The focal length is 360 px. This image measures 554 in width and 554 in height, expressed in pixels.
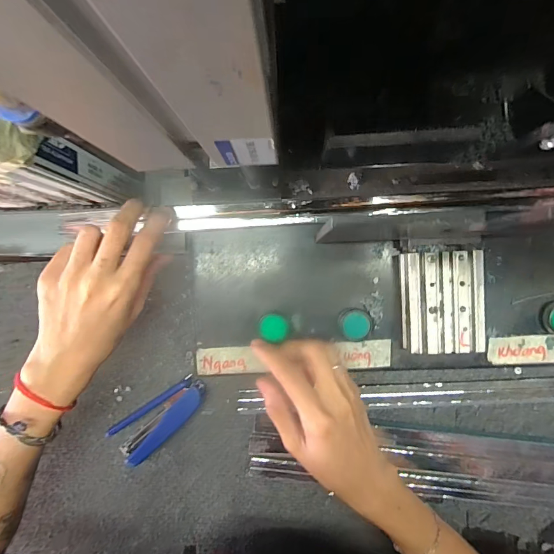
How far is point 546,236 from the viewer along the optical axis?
29.4 centimetres

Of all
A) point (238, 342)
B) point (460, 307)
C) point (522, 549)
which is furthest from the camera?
point (522, 549)

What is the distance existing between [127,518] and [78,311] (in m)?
0.28

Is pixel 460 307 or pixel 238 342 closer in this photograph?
pixel 460 307

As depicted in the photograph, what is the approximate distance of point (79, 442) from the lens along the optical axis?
395 mm

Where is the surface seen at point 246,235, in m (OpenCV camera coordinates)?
(-0.027, -0.035, 0.308)

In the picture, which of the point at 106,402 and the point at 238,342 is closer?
the point at 238,342

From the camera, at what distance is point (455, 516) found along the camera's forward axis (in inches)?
15.34

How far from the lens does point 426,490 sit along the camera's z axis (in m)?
0.37

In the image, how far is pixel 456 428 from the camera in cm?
38.8

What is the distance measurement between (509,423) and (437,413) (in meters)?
0.08

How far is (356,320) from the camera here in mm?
295

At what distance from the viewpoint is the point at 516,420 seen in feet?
1.27

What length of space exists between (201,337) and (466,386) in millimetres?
284

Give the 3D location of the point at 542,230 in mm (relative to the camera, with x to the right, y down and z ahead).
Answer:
(218, -38, 293)

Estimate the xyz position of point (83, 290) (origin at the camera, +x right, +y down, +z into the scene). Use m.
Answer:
(-0.136, 0.009, 0.252)

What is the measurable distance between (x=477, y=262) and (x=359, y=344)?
11.4 centimetres

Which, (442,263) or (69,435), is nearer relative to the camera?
(442,263)

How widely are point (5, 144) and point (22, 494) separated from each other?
27.7 cm

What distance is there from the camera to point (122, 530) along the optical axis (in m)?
0.40

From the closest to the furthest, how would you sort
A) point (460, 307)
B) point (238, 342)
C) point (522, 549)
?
1. point (460, 307)
2. point (238, 342)
3. point (522, 549)

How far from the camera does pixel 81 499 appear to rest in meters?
0.40

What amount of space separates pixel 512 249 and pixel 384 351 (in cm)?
13.7
